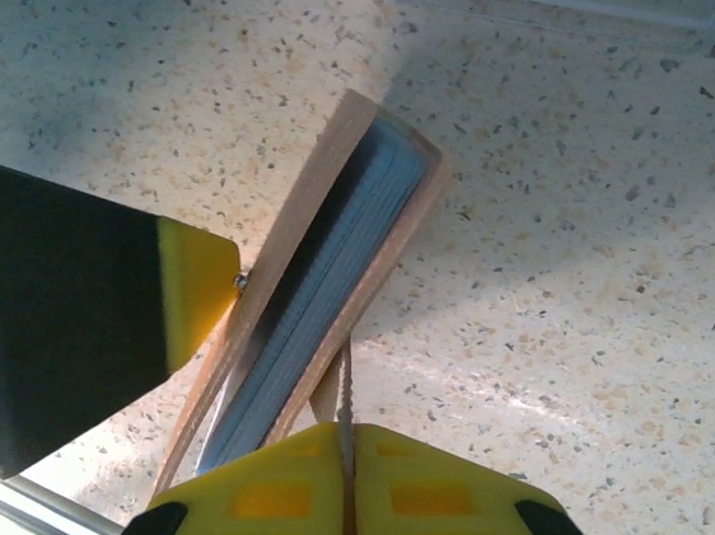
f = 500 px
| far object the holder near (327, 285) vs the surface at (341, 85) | the surface at (341, 85) |
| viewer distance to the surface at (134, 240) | 101 millimetres |
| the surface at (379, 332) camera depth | 168 millimetres |
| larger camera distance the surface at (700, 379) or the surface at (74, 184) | the surface at (74, 184) |
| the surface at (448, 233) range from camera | 156 millimetres |
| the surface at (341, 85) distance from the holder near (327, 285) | 88 millimetres |
